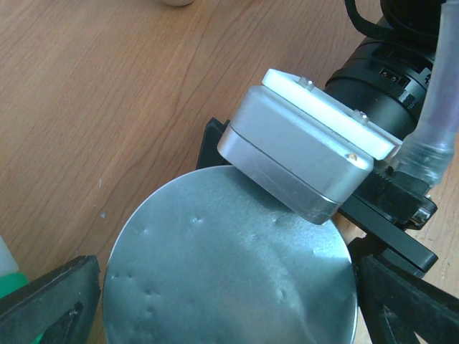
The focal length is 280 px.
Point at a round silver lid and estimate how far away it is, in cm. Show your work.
Pixel: (214, 264)
Edges: (111, 255), (348, 255)
Span in pixels = 348 − 111 = 237 px
Real span ≈ 7.9 cm
Distance from the camera = focal length × real span / span in pixels = 280 × 7.9 / 237 = 9.3 cm
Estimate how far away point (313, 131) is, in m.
0.077
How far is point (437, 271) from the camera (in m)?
0.188
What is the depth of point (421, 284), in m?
0.069
